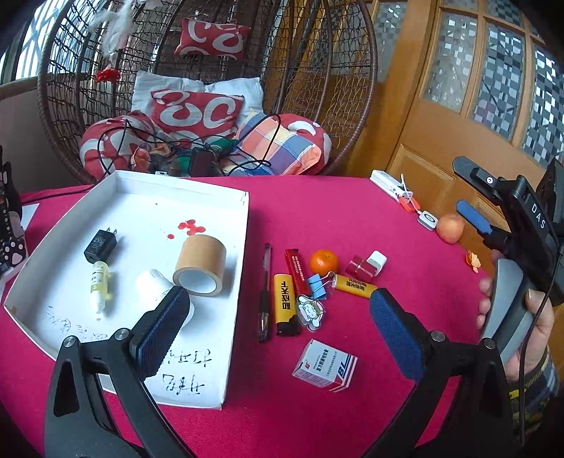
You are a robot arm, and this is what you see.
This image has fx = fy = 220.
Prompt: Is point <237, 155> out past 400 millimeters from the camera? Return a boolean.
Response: true

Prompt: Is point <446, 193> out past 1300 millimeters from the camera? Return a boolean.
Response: false

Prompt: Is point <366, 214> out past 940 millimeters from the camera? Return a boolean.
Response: false

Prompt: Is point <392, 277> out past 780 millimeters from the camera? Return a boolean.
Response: false

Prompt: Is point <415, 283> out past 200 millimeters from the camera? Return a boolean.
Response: true

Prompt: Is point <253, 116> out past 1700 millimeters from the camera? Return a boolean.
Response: false

